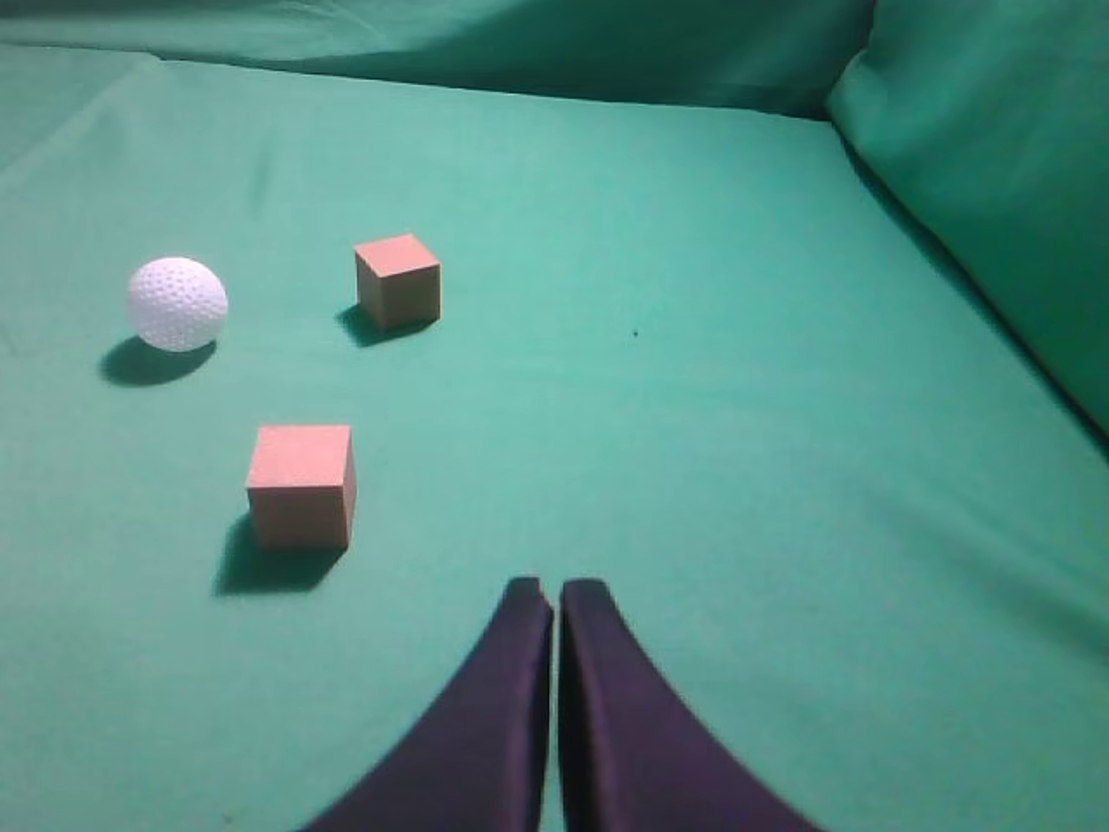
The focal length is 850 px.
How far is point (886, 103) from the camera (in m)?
0.584
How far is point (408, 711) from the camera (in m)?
0.248
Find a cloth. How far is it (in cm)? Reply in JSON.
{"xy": [988, 156], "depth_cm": 45.2}
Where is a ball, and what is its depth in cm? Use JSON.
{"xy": [177, 304], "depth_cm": 35.4}
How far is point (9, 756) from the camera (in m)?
0.229
